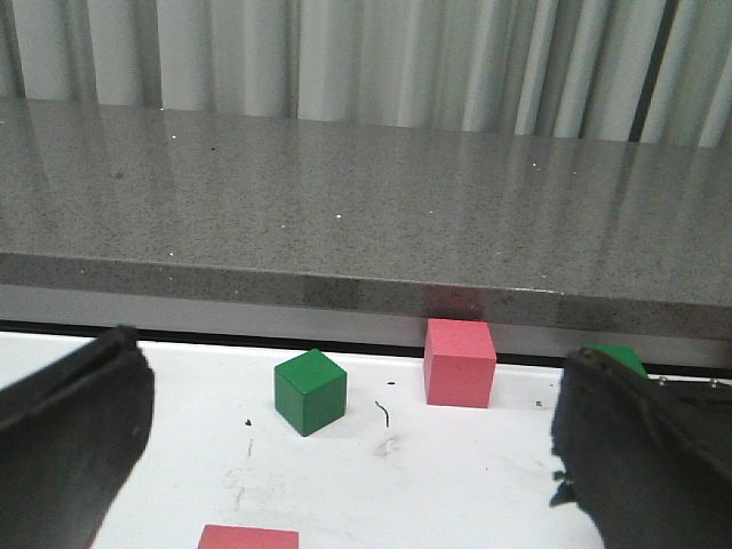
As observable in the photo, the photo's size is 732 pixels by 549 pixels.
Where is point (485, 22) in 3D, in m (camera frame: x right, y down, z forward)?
(0.215, -0.411, 1.022)

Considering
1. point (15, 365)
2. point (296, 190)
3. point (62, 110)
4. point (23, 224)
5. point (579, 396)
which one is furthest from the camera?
point (62, 110)

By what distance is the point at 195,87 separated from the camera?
3.672 ft

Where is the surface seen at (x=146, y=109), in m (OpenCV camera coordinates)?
(-0.439, -0.279, 1.126)

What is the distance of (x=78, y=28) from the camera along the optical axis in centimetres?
110.7

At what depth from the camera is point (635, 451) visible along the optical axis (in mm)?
77

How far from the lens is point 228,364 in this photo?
581 millimetres

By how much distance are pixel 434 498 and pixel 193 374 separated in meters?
0.26

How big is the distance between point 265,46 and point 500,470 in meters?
0.89

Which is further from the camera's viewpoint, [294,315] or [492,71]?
[492,71]

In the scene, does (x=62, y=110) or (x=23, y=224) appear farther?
(x=62, y=110)

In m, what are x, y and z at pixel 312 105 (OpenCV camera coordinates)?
(-0.108, -0.286, 1.121)

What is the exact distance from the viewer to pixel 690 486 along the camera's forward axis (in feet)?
0.22

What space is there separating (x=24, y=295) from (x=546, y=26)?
923 millimetres

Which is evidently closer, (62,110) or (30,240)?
(30,240)

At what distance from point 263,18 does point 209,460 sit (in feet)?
2.76

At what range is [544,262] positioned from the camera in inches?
24.32

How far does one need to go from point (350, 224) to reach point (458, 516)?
35.1 centimetres

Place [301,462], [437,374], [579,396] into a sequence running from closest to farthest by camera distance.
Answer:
[579,396] → [301,462] → [437,374]

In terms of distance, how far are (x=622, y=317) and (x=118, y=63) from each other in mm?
1012

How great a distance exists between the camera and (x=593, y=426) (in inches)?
3.41

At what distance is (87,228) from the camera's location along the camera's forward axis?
2.078ft

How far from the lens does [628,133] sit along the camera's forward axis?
111.0 centimetres
